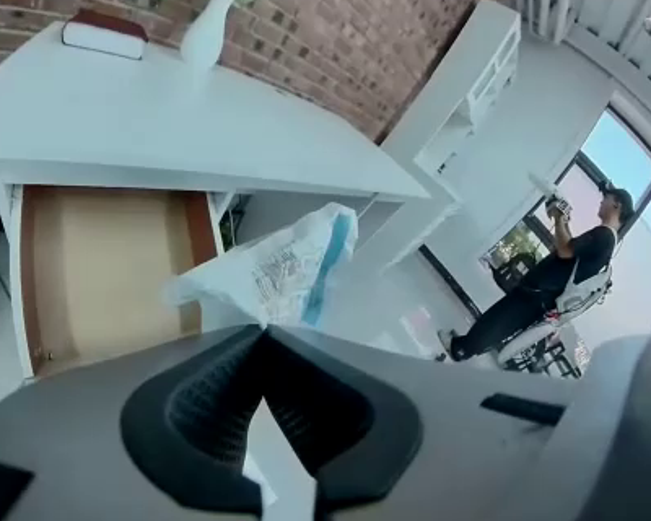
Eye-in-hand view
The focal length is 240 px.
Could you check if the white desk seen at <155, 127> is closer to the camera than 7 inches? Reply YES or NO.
NO
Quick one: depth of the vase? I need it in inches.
15.4 inches
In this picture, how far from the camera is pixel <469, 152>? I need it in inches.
94.6 inches
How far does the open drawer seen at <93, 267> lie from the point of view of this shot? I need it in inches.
11.8 inches
